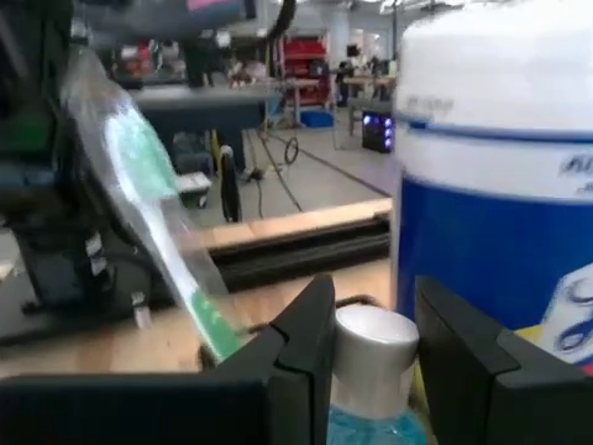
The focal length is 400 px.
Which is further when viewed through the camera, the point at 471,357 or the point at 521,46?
the point at 521,46

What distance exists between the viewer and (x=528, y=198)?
0.376 ft

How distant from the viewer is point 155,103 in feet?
2.566

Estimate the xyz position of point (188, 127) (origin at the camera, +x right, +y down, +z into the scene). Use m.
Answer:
(-0.212, -0.188, 0.819)

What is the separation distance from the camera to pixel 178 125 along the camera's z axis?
0.806m

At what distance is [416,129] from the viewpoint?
13.8 centimetres

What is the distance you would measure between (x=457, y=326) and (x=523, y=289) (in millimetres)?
68

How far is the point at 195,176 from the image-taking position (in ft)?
11.589

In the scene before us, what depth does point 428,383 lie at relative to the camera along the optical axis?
8.7 centimetres

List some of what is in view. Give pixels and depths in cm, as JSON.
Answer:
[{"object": "white blue-labelled tub", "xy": [559, 186], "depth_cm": 11.0}, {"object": "wrapped green toothbrush", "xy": [157, 210], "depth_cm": 11.7}, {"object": "small blue bottle", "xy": [367, 427], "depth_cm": 9.1}]

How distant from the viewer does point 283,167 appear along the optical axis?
420.3 centimetres

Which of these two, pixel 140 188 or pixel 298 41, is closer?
pixel 140 188

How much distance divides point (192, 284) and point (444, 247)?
0.085 meters

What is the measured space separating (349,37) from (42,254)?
554.8cm

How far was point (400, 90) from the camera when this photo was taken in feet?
0.487

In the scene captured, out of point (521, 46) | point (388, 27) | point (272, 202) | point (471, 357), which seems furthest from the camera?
point (388, 27)

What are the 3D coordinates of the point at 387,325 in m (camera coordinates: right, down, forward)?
(0.022, 0.025, 0.095)

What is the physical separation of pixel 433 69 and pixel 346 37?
5658 mm
